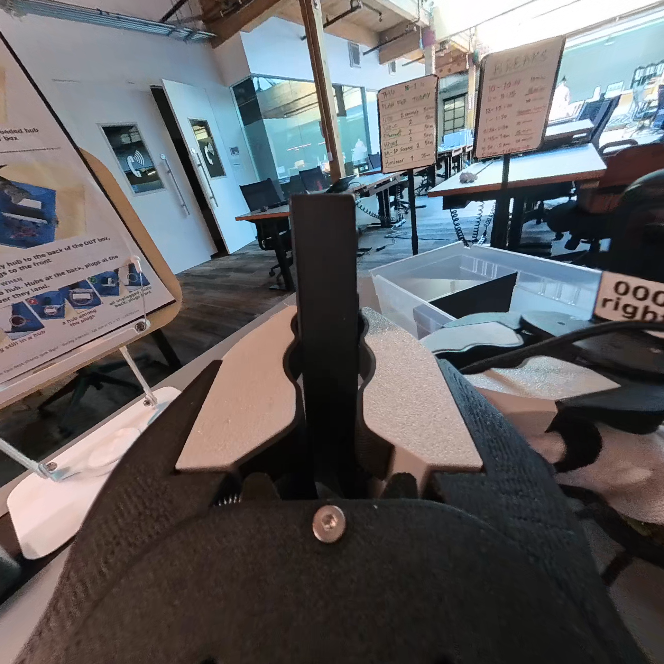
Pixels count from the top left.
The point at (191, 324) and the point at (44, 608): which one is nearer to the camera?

the point at (44, 608)

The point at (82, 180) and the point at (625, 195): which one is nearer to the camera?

the point at (625, 195)

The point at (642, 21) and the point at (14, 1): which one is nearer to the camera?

the point at (14, 1)

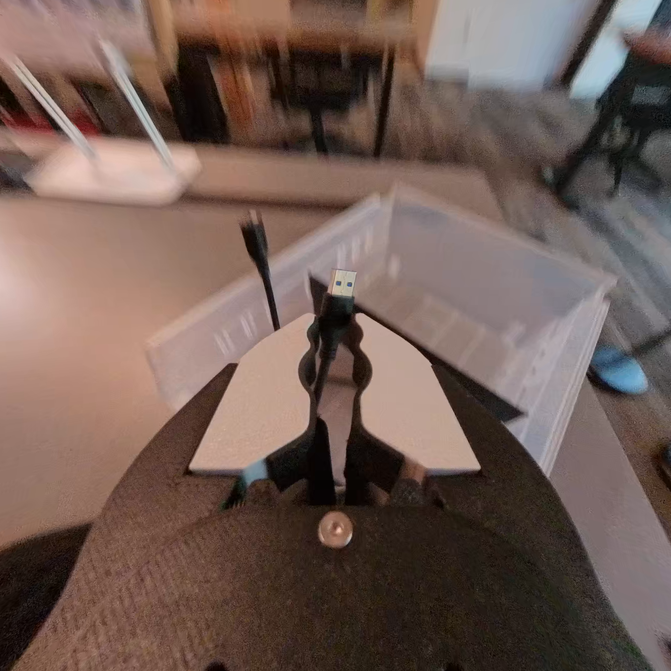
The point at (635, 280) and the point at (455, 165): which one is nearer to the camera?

the point at (635, 280)

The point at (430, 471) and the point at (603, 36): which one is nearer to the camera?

the point at (430, 471)

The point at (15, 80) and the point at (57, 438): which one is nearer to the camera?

the point at (57, 438)

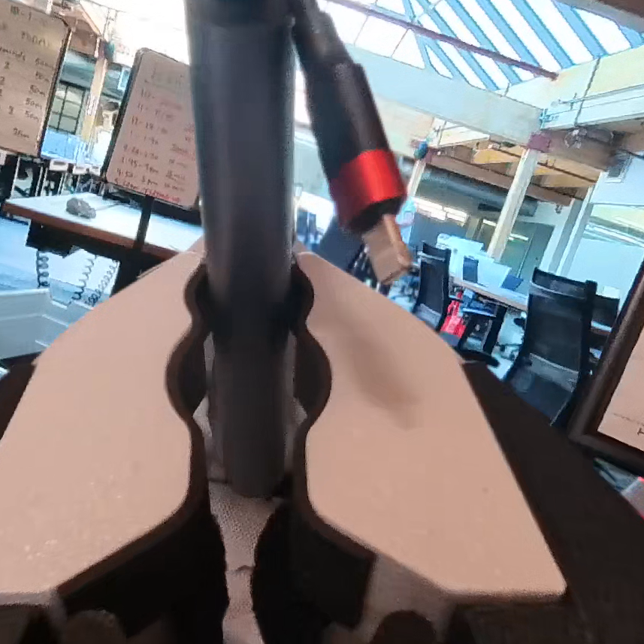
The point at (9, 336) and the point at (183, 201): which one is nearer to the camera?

the point at (9, 336)

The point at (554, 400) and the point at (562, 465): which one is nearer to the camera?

the point at (562, 465)

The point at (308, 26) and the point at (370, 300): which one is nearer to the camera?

the point at (308, 26)

